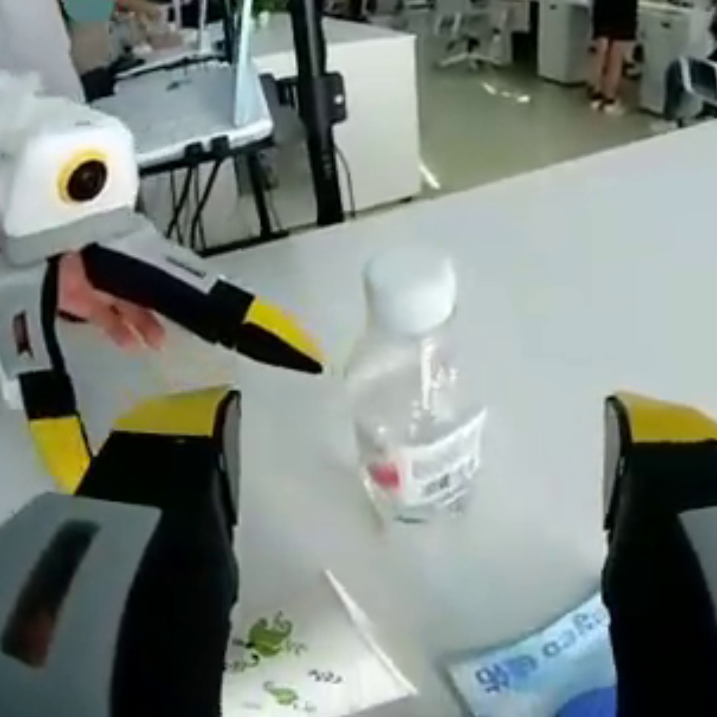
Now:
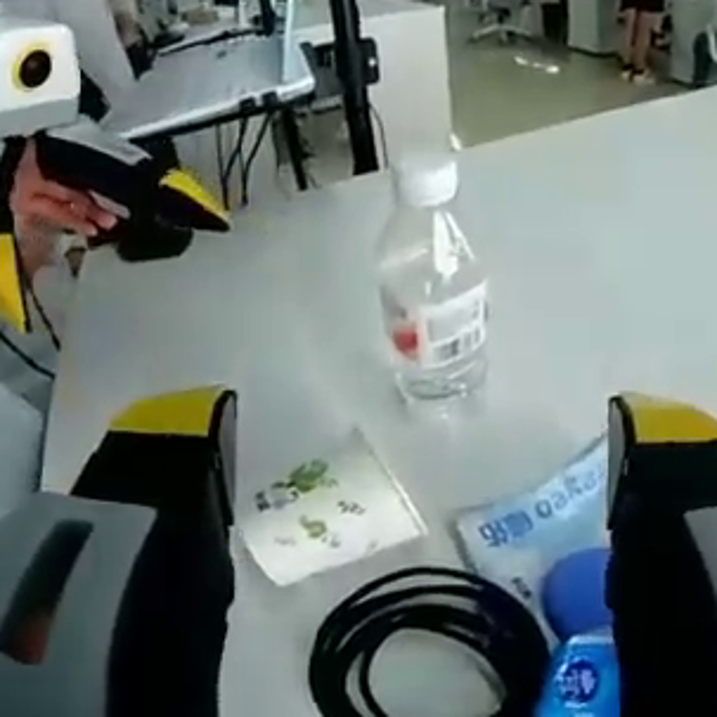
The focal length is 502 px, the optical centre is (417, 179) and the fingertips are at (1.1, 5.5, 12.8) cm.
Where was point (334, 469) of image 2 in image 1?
[302, 631]
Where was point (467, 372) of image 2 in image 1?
[458, 498]
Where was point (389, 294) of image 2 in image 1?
[365, 433]
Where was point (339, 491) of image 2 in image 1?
[309, 658]
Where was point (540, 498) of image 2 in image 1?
[547, 639]
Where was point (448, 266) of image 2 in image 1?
[436, 403]
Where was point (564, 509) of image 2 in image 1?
[573, 647]
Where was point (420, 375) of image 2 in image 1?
[402, 506]
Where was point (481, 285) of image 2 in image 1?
[477, 418]
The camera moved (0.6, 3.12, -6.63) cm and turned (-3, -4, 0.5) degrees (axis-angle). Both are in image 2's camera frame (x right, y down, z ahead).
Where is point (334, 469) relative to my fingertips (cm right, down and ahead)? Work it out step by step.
In image 1: (302, 631)
Lens distortion: too large to triangulate
Depth by eye ~ 21.1 cm
Right of the camera ~ -4.0 cm
Down from the camera ~ 14.0 cm
From the fingertips = (right, down, depth) - fingertips = (-4.0, 14.0, 21.1) - (1.1, 5.5, 12.8) = (-5.1, 8.5, 8.3) cm
Between the fingers? no
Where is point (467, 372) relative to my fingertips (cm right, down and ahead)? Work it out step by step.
In image 1: (458, 498)
Lens distortion: too large to triangulate
Depth by eye ~ 28.4 cm
Right of the camera ~ 3.0 cm
Down from the camera ~ 11.6 cm
From the fingertips = (right, down, depth) - fingertips = (3.0, 11.6, 28.4) - (1.1, 5.5, 12.8) = (1.9, 6.1, 15.6) cm
Between the fingers? no
